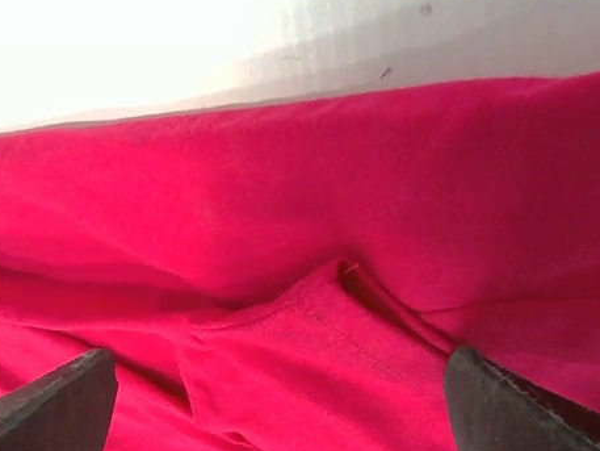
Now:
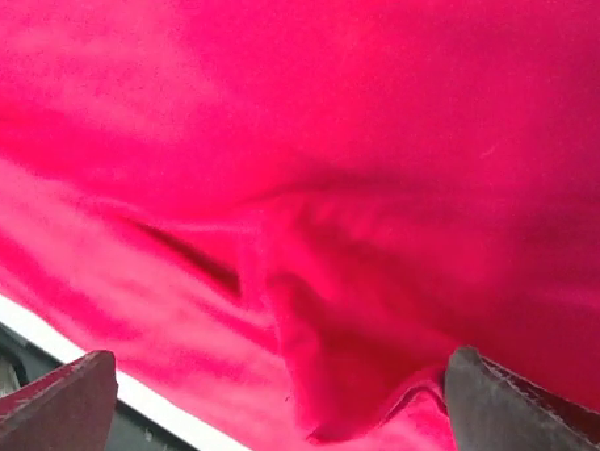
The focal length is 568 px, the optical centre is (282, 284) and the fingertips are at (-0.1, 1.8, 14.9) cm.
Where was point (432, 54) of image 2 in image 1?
[263, 225]
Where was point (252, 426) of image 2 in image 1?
out of view
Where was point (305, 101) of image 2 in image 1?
[194, 257]
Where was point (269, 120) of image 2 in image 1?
[175, 272]
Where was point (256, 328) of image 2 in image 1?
[215, 435]
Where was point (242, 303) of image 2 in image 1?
[197, 413]
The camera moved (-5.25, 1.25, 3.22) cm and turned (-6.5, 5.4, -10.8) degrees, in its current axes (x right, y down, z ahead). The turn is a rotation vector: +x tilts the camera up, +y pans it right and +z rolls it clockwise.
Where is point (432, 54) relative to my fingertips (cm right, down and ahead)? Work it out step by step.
Same point in image 1: (263, 225)
Lens distortion: small
Corrected for the turn = (263, 225) rotated by (6.5, -5.4, 10.8) degrees = (226, 151)
Shift in x = 226 - 432 = -206 px
Pixels from centre = 226 - 282 = -56 px
Depth = (focal length * move right - pixels from centre * move ahead) / shift = (568 * (-5.25) - (-56) * 3.22) / (-206) = (-2982 - (-180.32)) / (-206) = -2801.68 / (-206) = 13.6 cm
Right of the camera = (x - centre x) * depth / focal length = (432 - 282) * 13.6 / 568 = 3.6 cm
Down from the camera = (y - centre y) * depth / focal length = (54 - 284) * 13.6 / 568 = -5.5 cm
Offset = (right, down, depth) - fingertips = (3.6, -5.5, 13.6) - (-0.1, 1.8, 14.9) = (3.7, -7.3, -1.3) cm
Between the fingers? no
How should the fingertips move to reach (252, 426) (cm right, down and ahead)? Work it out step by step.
Same point in image 1: out of view, so can't triangulate
Estimated depth: about 26.2 cm
Right of the camera = (x - centre x) * depth / focal length = (252 - 282) * 26.2 / 568 = -1.4 cm
Down from the camera = (y - centre y) * depth / focal length = (426 - 284) * 26.2 / 568 = 6.5 cm
Offset = (right, down, depth) - fingertips = (-1.4, 6.5, 26.2) - (-0.1, 1.8, 14.9) = (-1.3, 4.7, 11.3) cm
Between the fingers? no
